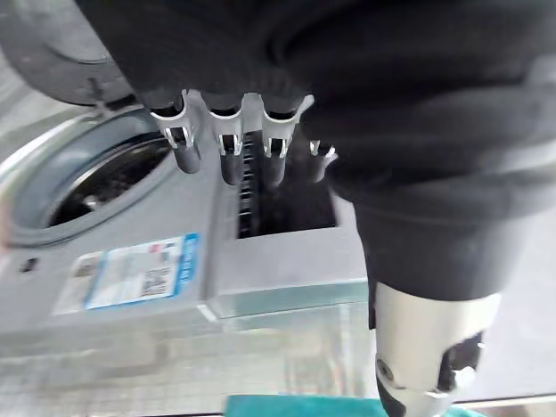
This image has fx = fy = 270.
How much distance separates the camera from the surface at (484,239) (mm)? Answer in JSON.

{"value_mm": 61}

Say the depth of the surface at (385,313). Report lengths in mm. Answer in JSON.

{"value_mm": 80}

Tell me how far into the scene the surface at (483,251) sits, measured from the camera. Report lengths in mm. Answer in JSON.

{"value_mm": 62}

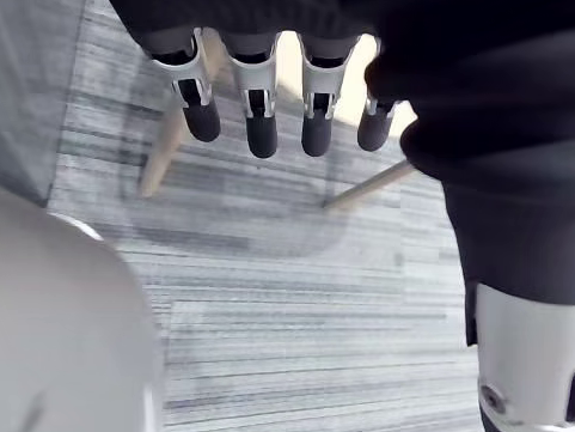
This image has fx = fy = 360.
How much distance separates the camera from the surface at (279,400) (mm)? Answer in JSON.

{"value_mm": 626}

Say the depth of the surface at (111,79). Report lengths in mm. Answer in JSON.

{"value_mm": 631}

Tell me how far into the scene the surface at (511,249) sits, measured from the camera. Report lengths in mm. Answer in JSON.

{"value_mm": 68}

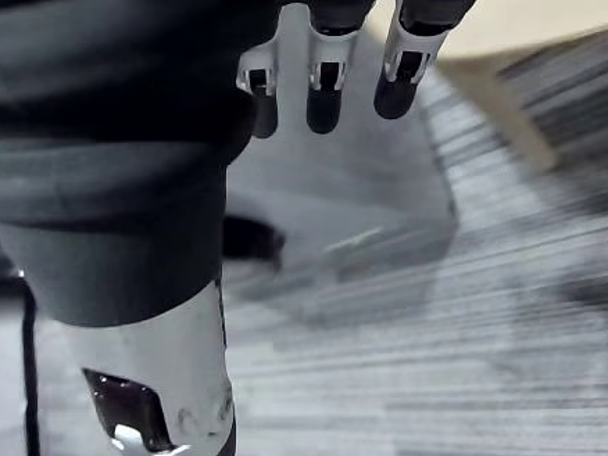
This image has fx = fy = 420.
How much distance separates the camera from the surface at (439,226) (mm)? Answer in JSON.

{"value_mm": 627}

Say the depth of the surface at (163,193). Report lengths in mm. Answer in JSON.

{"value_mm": 67}

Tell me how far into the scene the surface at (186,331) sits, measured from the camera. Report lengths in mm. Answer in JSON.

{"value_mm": 96}

